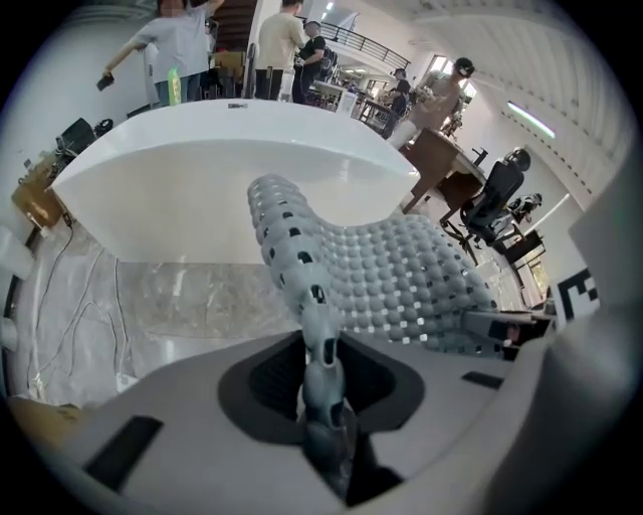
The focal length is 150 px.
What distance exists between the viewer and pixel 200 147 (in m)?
0.238

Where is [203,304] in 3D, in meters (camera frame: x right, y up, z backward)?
(-0.514, -0.210, -0.565)

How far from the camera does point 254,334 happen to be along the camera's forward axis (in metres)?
0.570

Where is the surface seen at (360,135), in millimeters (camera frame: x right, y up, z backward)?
(152, 449, -459)

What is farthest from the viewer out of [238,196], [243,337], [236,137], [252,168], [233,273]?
[233,273]

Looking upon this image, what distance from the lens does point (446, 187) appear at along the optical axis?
1380 mm

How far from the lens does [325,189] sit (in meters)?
0.402

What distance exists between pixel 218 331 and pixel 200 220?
0.451 meters

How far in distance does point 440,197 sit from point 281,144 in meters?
1.875

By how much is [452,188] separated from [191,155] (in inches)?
85.78

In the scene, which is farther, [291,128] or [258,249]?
[258,249]

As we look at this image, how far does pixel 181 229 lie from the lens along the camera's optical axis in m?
0.428

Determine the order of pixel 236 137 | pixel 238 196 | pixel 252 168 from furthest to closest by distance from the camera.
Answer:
pixel 238 196, pixel 252 168, pixel 236 137

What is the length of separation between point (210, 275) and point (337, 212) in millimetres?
639

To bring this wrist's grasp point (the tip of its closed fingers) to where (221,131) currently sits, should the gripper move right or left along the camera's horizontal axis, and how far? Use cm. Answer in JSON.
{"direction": "left", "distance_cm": 22.9}

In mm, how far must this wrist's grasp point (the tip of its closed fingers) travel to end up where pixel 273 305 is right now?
600

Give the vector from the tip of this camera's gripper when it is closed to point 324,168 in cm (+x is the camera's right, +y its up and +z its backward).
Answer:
(0.5, 27.4, -23.5)

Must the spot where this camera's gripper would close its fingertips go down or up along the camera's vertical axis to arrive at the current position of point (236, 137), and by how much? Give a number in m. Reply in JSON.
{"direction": "up", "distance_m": 0.309}

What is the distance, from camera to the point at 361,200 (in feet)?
1.493

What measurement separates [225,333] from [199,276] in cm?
30.1

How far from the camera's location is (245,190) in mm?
362

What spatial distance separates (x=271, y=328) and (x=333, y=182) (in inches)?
23.63

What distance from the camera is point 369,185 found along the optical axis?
405 millimetres

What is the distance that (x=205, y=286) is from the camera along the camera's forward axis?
603mm

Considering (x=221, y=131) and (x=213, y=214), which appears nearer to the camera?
(x=221, y=131)

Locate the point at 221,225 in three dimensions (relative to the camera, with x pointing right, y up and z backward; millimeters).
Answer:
(-330, 107, -458)
